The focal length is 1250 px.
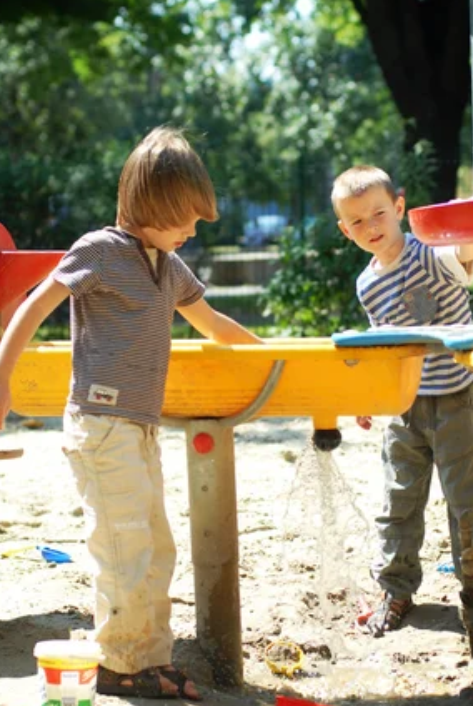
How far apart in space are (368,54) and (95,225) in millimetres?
27500

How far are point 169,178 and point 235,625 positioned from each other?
3.68ft

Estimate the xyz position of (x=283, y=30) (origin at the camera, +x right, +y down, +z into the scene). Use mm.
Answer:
(941, -6385, 24894)

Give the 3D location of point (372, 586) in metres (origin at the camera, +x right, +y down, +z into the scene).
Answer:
(0.42, 0.72, 3.82)

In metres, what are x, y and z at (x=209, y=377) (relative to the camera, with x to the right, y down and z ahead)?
(-0.07, 0.06, 2.97)

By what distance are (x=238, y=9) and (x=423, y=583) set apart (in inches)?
1732

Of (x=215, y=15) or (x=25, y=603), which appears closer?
(x=25, y=603)

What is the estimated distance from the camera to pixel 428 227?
2878mm

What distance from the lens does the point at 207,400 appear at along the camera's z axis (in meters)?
2.99

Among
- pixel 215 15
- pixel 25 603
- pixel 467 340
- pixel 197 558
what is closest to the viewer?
pixel 467 340

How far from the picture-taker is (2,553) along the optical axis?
4193mm

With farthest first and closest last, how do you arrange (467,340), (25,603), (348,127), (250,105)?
(250,105), (348,127), (25,603), (467,340)

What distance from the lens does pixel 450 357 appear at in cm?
351

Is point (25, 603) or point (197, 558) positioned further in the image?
point (25, 603)

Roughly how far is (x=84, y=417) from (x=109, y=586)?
0.39 m

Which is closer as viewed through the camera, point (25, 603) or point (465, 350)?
point (465, 350)

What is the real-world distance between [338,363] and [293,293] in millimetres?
6842

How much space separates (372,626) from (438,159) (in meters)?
8.21

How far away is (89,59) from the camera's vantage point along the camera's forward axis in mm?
17291

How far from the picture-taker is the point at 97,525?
9.26 feet

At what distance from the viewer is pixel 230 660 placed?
3106mm

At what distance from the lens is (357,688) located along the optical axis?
10.4 ft

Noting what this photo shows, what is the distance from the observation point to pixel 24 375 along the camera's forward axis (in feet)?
10.1
